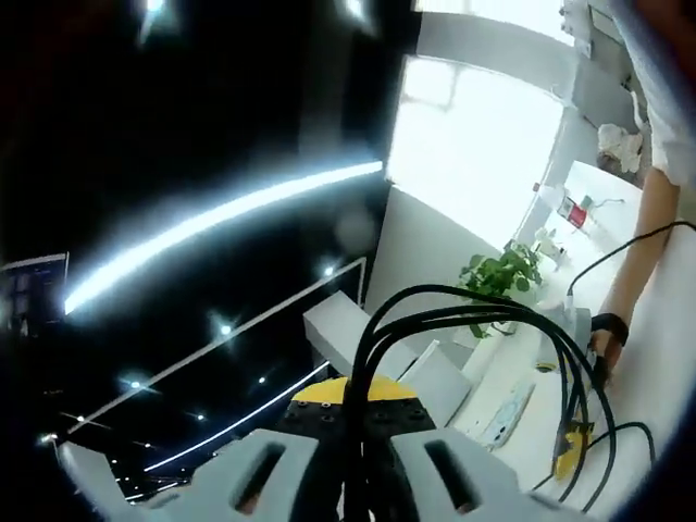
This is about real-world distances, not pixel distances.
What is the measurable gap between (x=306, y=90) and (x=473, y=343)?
245.5 centimetres

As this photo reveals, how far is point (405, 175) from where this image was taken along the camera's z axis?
282.9cm

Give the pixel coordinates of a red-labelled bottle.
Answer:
[574,214]

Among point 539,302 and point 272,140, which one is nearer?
point 539,302

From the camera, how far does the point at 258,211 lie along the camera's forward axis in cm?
216.4

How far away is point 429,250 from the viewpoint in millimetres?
3079

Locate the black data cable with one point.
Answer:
[479,310]

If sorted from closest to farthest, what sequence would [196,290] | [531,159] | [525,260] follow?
[525,260]
[531,159]
[196,290]

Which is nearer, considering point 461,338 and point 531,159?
point 461,338

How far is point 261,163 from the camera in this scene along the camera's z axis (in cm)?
184.0

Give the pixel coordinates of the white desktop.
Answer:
(654, 359)

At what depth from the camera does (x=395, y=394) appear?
8.4cm

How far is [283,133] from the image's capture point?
70.34 inches

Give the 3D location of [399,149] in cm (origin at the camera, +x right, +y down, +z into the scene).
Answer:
(56.2, -150.4, 267.5)

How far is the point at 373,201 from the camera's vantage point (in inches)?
128.65

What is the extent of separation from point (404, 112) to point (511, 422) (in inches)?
118.57

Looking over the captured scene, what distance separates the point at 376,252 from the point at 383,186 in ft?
4.002

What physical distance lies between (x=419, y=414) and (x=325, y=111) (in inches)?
96.72

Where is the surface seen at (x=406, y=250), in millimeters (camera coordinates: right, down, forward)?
(753, -225, 3415)

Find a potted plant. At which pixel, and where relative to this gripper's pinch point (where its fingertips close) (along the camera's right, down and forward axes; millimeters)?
[507, 272], offset (559, -25, 591)

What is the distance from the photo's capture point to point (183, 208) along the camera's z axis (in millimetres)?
1528
